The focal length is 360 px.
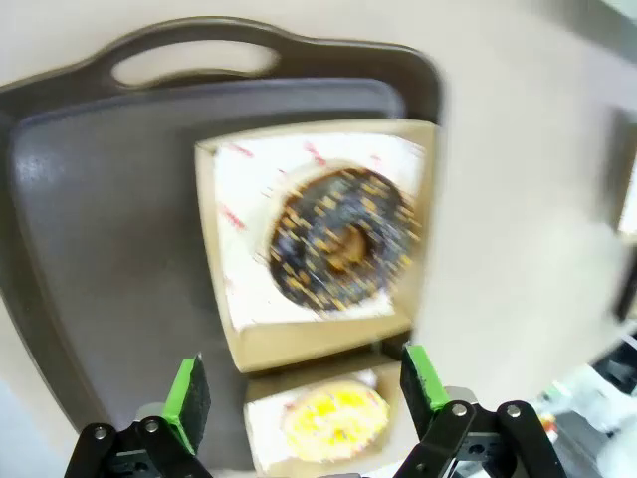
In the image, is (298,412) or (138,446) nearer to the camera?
(138,446)

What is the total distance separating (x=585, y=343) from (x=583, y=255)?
25.0 cm

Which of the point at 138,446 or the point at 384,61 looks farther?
the point at 384,61

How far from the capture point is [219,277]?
0.682 ft

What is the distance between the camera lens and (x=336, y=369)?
0.276 metres

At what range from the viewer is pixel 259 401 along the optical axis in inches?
10.10

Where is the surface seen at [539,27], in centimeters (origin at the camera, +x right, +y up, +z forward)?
(19.4, 18.6, 22.3)

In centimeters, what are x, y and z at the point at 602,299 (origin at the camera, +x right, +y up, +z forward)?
(47.9, -8.7, 45.5)

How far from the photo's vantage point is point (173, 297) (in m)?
0.230

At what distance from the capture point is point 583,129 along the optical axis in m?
0.284

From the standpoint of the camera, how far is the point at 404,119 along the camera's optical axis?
8.70 inches

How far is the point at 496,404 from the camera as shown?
456 mm

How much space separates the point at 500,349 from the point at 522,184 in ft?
0.689

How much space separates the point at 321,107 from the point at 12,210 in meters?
0.206

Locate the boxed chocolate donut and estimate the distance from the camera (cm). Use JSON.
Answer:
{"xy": [343, 240], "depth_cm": 20.6}

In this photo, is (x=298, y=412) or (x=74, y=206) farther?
(x=298, y=412)

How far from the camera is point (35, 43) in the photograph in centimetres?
14.0

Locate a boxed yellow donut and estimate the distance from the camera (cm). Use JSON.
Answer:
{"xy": [333, 423], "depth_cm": 28.8}

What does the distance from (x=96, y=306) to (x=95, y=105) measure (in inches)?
5.20
